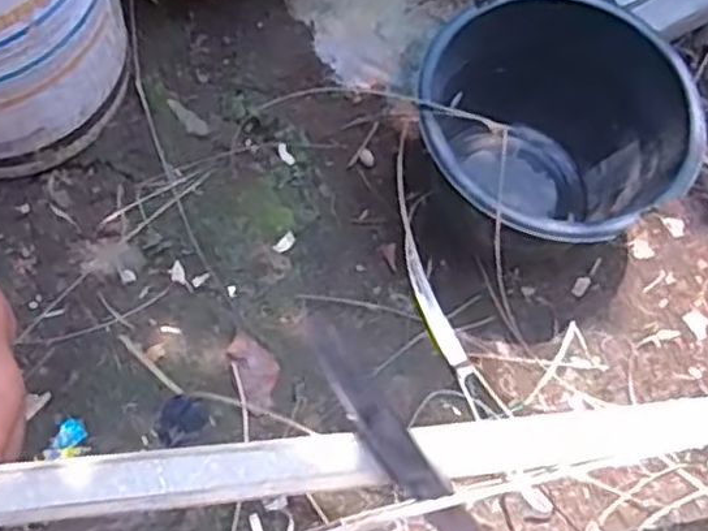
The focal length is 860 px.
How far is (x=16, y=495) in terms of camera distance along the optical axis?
445mm

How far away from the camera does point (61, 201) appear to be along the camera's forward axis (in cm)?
91.9

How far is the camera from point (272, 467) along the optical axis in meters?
0.49

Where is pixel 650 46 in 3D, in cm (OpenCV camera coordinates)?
(29.5, -21.9, 87.4)

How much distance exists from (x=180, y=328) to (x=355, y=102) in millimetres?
356

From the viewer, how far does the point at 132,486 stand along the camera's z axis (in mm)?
466

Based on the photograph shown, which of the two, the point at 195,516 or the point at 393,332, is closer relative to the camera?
the point at 195,516

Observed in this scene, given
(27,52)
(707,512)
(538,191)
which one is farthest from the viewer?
(538,191)

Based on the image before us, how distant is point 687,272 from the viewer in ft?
3.36

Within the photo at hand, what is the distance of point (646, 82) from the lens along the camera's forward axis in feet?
2.97

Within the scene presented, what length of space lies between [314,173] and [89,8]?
1.039ft

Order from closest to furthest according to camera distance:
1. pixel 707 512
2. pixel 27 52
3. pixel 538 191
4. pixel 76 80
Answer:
pixel 27 52, pixel 76 80, pixel 707 512, pixel 538 191

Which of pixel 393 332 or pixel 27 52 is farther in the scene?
pixel 393 332

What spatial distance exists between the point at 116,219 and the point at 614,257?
0.58 meters

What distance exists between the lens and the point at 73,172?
926 mm

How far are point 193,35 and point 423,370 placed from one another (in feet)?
1.54

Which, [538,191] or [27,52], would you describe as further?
[538,191]

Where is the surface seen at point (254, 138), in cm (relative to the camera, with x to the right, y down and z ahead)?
(-11.4, -14.4, 97.7)

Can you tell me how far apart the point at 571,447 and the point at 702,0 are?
0.72 m

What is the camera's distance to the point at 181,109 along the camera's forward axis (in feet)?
3.16

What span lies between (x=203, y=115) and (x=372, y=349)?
32.6 centimetres

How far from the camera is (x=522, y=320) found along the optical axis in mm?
980

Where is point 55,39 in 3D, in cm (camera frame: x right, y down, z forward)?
(-26.6, -20.1, 75.7)
